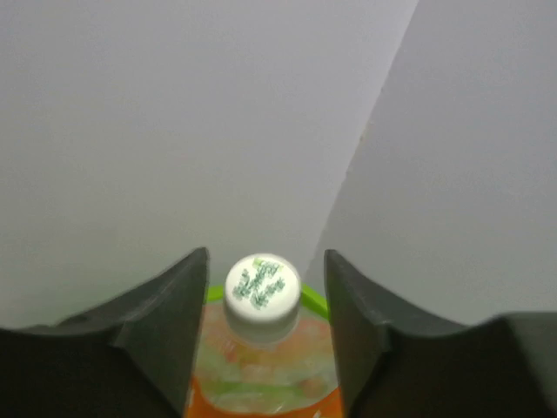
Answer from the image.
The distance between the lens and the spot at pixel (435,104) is 41 cm.
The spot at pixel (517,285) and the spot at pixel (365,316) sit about 36 cm from each other.
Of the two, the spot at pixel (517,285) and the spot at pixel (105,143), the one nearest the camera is the spot at pixel (105,143).
